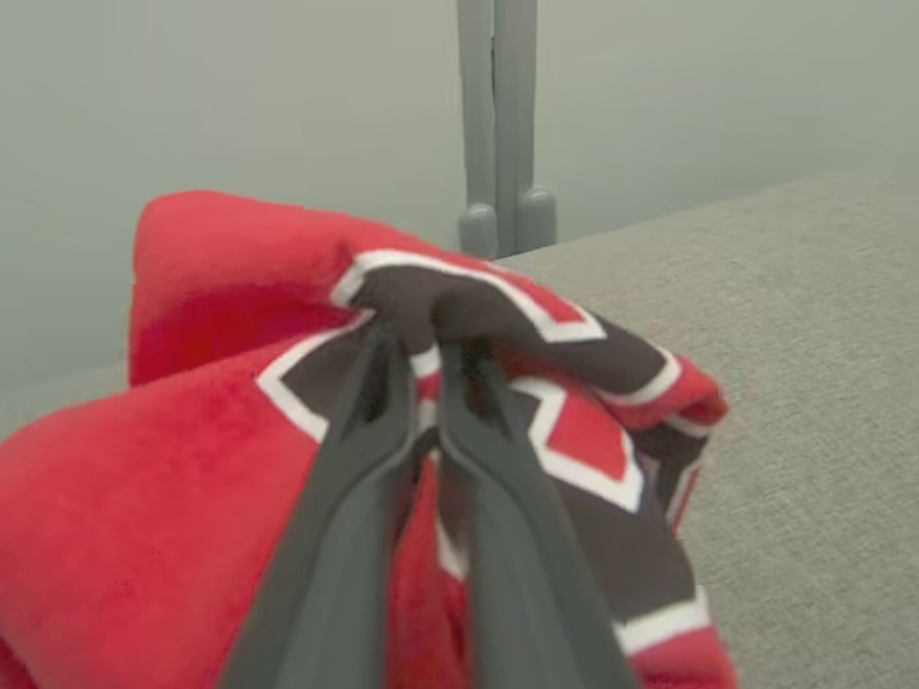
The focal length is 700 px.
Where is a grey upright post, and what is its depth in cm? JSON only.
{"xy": [509, 15], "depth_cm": 61.0}
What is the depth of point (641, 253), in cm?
40.4
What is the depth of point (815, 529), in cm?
24.7
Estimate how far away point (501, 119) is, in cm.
66.5
